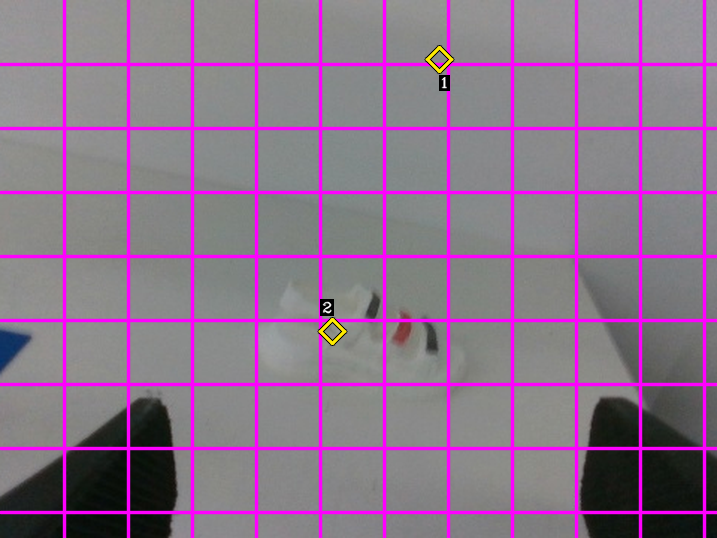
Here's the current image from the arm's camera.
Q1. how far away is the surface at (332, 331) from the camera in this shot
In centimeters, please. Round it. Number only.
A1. 41

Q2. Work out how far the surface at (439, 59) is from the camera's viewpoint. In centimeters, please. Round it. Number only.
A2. 58

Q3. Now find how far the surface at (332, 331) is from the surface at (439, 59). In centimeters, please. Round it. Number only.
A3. 29

